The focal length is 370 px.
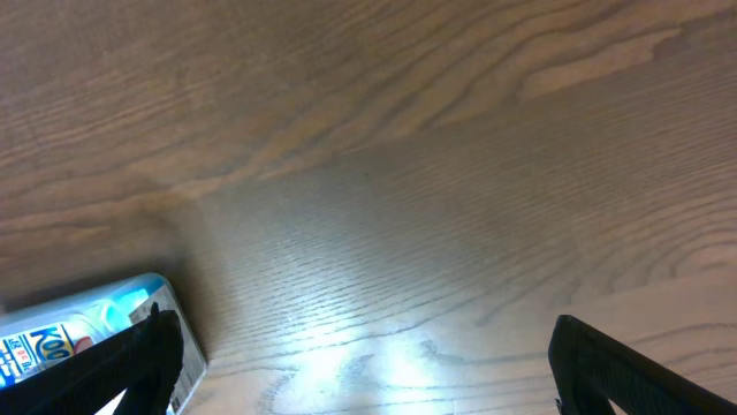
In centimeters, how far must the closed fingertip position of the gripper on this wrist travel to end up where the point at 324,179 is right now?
22.4

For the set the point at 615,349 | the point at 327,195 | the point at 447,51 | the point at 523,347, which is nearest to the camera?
the point at 615,349

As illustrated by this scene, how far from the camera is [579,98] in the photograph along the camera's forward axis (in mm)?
284

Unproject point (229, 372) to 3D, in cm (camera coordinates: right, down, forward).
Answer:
(-12.9, 15.9, 35.4)

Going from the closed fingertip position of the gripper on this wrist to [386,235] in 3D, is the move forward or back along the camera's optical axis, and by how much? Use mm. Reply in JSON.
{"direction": "forward", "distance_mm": 221}

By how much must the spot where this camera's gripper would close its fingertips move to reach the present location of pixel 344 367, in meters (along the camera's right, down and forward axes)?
(-0.019, 0.115, 0.251)

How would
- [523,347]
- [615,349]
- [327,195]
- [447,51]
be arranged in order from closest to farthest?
[615,349]
[447,51]
[327,195]
[523,347]

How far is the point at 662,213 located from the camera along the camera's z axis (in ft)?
0.983

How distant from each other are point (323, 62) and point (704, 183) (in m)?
0.315

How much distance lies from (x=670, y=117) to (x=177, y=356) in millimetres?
355

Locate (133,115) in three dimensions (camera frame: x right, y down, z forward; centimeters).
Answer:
(-19.2, -7.4, 30.6)

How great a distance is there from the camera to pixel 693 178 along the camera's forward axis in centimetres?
29.2

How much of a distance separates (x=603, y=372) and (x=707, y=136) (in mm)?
313

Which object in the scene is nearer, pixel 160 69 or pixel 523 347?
pixel 160 69

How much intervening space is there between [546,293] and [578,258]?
0.039 meters

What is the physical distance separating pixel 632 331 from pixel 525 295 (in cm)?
10.0

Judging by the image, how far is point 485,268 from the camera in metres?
0.318

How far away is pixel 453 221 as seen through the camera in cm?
31.0

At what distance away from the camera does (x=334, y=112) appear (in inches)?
11.67

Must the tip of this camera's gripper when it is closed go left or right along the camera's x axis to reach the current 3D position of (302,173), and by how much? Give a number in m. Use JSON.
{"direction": "left", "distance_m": 0.052}

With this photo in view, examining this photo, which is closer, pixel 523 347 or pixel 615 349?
pixel 615 349

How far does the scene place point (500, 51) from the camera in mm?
280

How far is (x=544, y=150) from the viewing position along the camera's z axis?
29.4cm

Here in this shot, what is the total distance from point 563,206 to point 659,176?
7.6 cm

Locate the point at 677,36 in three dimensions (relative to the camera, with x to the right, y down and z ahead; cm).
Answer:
(22.9, -12.4, 27.1)

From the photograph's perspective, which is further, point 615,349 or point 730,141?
point 730,141

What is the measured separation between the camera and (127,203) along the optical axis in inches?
12.70
